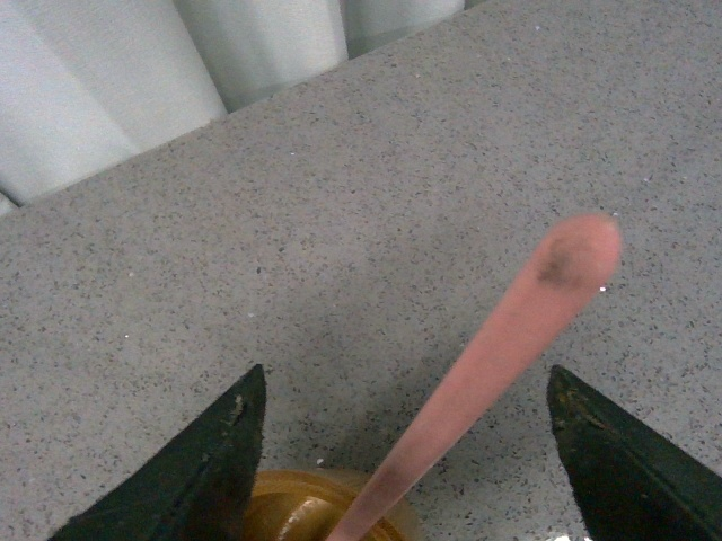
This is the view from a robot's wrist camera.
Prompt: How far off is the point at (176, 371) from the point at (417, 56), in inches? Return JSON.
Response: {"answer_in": 11.0}

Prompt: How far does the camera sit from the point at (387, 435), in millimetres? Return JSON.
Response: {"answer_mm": 233}

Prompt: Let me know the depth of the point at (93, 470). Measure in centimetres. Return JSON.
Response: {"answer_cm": 24.0}

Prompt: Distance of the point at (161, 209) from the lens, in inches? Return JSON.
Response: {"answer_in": 11.9}

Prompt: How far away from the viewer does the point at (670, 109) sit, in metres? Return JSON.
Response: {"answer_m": 0.299}

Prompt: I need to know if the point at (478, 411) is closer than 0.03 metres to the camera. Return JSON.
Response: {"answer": false}

